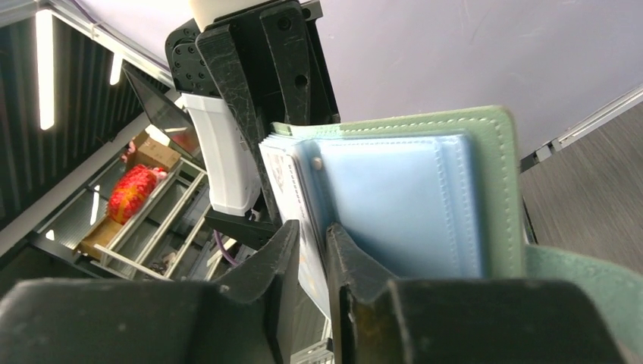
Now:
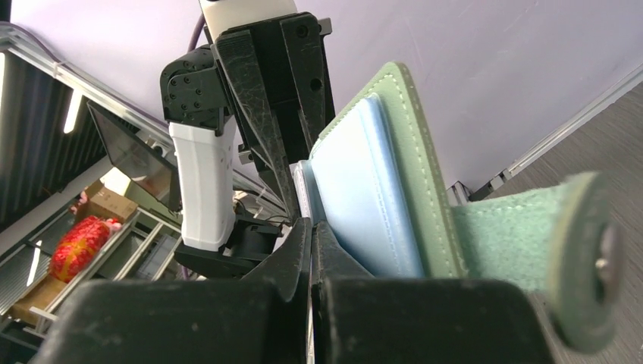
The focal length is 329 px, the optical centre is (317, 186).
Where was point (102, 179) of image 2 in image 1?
[147, 130]
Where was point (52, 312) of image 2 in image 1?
[112, 250]
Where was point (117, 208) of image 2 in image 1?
[162, 158]
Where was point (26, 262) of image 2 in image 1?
[88, 205]
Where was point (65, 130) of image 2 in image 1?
[111, 82]
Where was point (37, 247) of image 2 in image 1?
[96, 192]
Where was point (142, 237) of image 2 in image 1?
[186, 185]
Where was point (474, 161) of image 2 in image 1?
[520, 128]
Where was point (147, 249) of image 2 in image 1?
[190, 196]
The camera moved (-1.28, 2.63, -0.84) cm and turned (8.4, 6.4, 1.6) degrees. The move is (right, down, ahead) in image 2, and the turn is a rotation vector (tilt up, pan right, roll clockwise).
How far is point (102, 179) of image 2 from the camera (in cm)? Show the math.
Match in image 1: (147, 130)
Lens distortion: small
Corrected for the turn = (147, 130) rotated by (-8.4, -6.4, -1.6) degrees = (99, 182)
Parallax in x = 99 - 102 = -3 px, too small to triangulate
Depth ~ 388.6 cm
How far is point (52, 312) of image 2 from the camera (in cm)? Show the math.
Match in image 1: (112, 250)
Lens distortion: small
Corrected for the turn = (112, 250) rotated by (-8.4, -6.4, -1.6) degrees = (49, 317)
Parallax in y = 317 - 312 = 5 px, too small to triangulate
Depth ~ 289.8 cm
